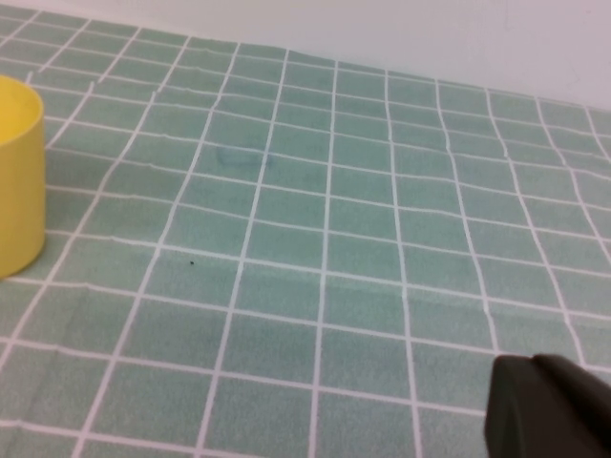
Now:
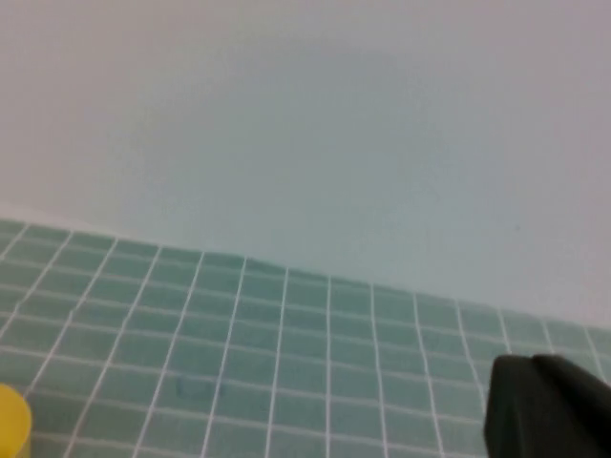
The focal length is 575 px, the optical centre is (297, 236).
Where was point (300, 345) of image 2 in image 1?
[357, 128]
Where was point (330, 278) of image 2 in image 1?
[387, 71]
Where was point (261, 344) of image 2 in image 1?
[311, 125]
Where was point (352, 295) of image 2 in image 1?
[414, 87]
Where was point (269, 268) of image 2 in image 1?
[316, 60]
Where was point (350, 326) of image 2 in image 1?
[414, 114]
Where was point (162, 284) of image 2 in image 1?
[194, 69]
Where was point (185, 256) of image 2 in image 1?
[219, 45]
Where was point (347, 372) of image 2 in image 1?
[414, 153]
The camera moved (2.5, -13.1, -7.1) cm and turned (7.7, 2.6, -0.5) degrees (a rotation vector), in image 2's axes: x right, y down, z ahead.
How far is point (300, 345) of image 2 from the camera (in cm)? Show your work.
Same point in image 1: (357, 128)
Lens distortion: small
Without the rotation = (357, 128) rotated by (-7.7, -2.6, 0.5) degrees = (331, 207)
Shift in y = 207 - 345 = -138 px
Pixels from centre = 207 - 236 = -29 px
Depth = (focal length · move down - pixels from centre · move ahead) / shift = (575 · (-13.1) - (-29) · (-7.1)) / (-138) = (-7532.5 - 205.9) / (-138) = -7738.4 / (-138) = 56.1 cm
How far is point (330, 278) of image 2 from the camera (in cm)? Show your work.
Same point in image 1: (387, 71)
Lens distortion: small
Without the rotation = (387, 71) rotated by (-7.7, -2.6, 0.5) degrees = (359, 153)
Shift in y = 153 - 278 = -125 px
Pixels from centre = 153 - 236 = -83 px
Depth = (focal length · move down - pixels from centre · move ahead) / shift = (575 · (-13.1) - (-83) · (-7.1)) / (-125) = (-7532.5 - 589.3) / (-125) = -8121.8 / (-125) = 65.0 cm
